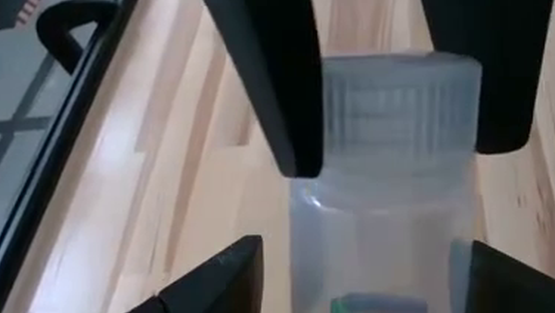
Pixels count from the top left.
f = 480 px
1. Please estimate the fingertips' distance from the translucent white pill bottle at pixel (383, 266). Tell me briefly.
My estimate: 0.034 m.
